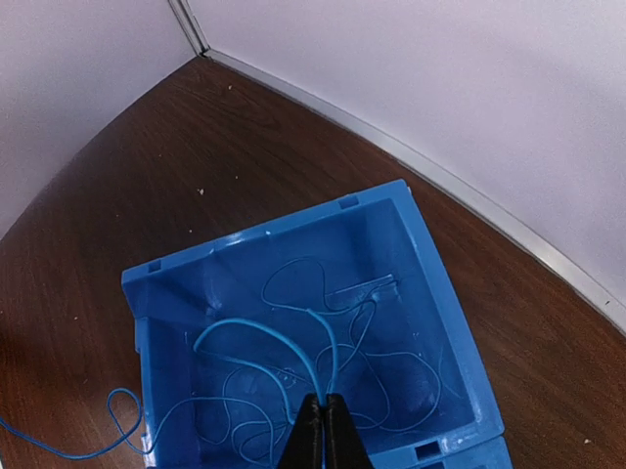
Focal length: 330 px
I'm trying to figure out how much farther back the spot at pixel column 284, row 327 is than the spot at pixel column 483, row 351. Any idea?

About 4.2 centimeters.

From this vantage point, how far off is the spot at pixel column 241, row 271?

About 22.2 centimeters.

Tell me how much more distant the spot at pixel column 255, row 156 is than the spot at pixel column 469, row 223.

About 10.4 centimeters.

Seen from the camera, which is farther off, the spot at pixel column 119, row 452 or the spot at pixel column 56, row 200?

The spot at pixel column 56, row 200.

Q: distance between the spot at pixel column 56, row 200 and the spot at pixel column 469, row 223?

About 65.2 centimeters.

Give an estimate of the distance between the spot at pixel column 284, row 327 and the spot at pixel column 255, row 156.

About 21.8 centimeters.

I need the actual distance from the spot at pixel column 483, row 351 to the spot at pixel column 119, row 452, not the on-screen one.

About 36.3 centimeters.

